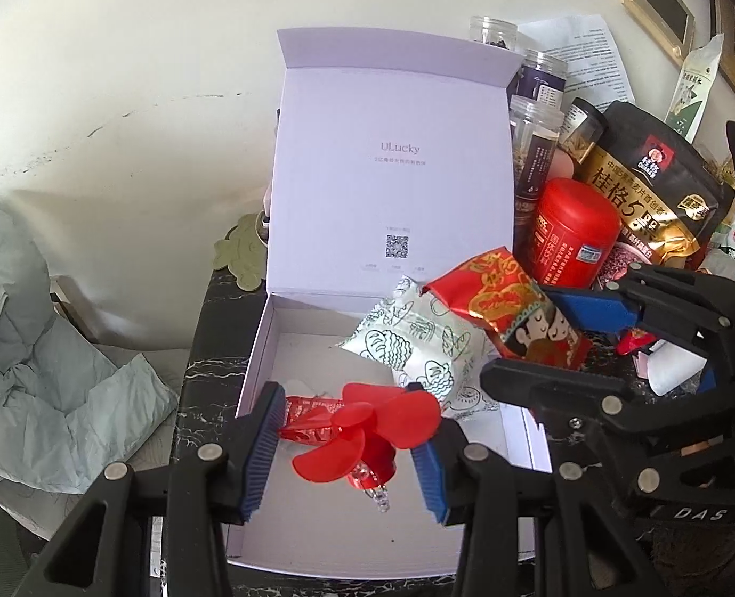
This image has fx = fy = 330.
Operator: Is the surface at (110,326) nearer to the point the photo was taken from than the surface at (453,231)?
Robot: no
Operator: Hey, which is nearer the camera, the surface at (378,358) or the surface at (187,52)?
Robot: the surface at (378,358)
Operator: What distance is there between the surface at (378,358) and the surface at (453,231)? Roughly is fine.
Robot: 5 inches
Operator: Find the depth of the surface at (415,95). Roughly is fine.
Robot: 11 inches
